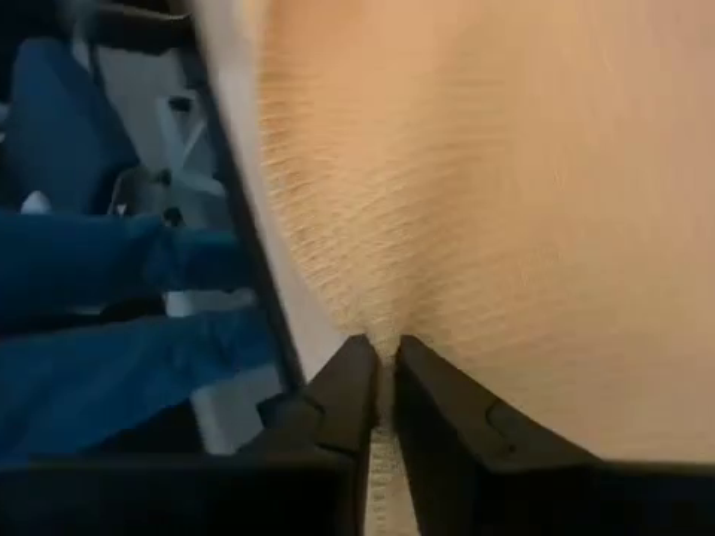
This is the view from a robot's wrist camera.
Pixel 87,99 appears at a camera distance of 101 cm.
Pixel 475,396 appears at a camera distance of 8 cm.
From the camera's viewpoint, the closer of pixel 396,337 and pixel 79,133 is pixel 396,337.
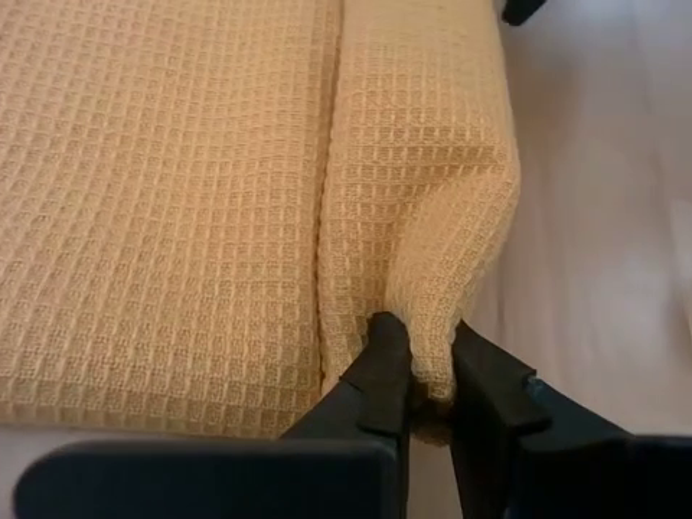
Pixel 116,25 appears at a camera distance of 14 cm.
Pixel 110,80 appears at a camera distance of 13 cm.
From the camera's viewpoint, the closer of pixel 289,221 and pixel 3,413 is pixel 3,413.
